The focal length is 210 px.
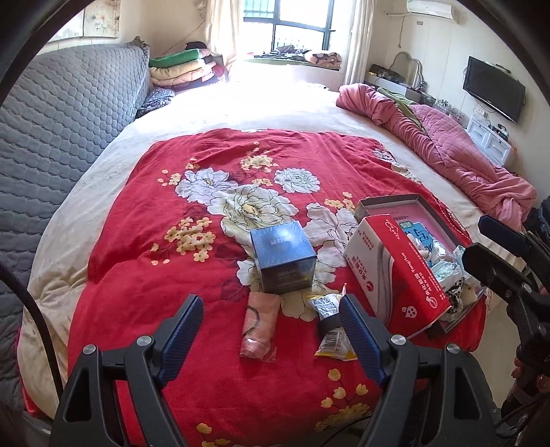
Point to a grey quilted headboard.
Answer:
(69, 120)

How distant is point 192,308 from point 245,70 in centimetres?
289.4

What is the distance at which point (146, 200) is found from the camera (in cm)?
38.9

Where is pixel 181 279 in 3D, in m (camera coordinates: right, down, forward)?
(-0.136, 0.057, 0.290)

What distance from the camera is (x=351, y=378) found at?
0.704ft

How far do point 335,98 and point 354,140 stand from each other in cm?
90.7

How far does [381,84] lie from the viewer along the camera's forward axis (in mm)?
2063

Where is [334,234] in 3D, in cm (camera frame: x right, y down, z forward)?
(11.0, -1.1, 36.4)

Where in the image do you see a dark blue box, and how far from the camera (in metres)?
(284, 261), 0.258 metres

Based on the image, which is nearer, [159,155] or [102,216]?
[102,216]

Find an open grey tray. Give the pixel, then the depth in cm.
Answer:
[388,203], 42.9 cm

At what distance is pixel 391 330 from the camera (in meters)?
0.240

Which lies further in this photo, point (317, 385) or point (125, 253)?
point (125, 253)

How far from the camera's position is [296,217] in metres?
0.390

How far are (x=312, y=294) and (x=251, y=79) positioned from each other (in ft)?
9.238

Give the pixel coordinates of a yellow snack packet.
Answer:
(334, 342)

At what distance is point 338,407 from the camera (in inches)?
7.63

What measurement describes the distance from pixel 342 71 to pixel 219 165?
301.9 centimetres

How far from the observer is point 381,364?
0.207ft

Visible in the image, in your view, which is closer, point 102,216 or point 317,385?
point 317,385

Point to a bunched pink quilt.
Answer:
(457, 151)

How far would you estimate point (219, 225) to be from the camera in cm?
36.3

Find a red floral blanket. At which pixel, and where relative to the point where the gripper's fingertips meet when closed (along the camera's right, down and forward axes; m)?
(193, 275), offset (-0.119, 0.017, 0.166)
